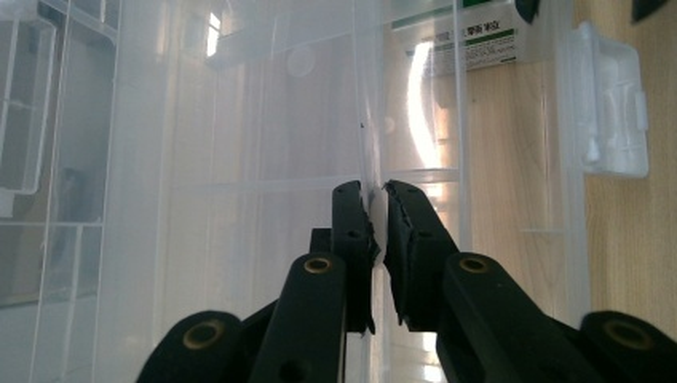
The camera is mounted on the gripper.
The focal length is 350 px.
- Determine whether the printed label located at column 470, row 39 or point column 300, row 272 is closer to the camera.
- point column 300, row 272
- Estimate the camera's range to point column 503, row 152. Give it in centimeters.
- 25.2 centimeters
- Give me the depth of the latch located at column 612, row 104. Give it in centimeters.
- 17.6 centimeters
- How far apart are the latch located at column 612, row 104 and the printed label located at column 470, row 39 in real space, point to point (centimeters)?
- 9.0 centimeters
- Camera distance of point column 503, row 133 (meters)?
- 0.253 meters
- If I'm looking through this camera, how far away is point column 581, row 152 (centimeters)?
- 14.7 centimeters
